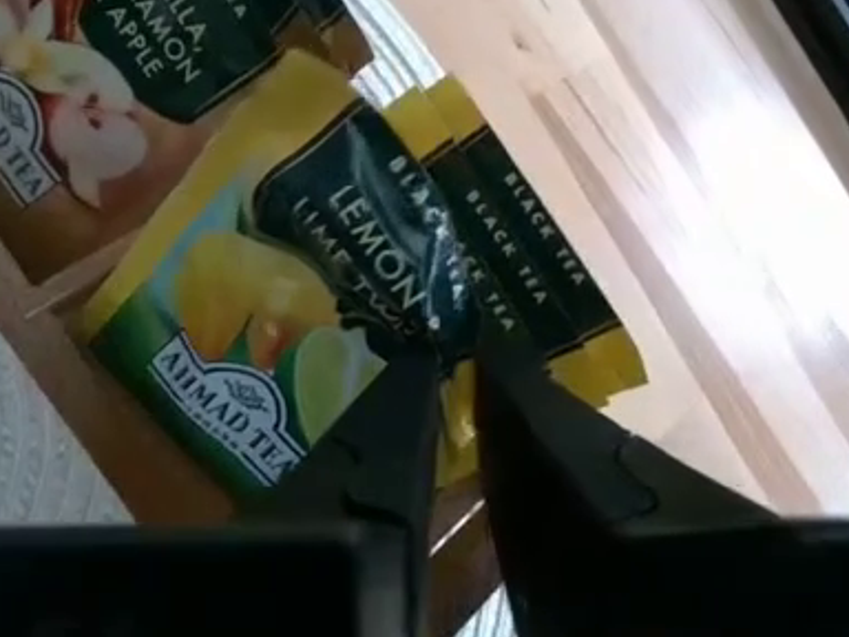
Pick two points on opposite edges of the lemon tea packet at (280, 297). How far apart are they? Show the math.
Physical size ≈ 6.1 cm
Edge pixels: (158, 419), (415, 163)
Apparent size = √((415 - 158)² + (419 - 163)²) = 363 px
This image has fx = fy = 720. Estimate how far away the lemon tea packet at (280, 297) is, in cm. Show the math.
Distance from the camera = focal length × physical size / apparent size = 720 × 6.1 / 363 = 12.1 cm
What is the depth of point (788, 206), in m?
0.267
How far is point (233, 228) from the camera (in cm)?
11.7
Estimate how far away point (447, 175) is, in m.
0.130
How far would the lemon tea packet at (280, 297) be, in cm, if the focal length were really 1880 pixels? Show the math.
Distance from the camera = focal length × physical size / apparent size = 1880 × 6.1 / 363 = 31.6 cm
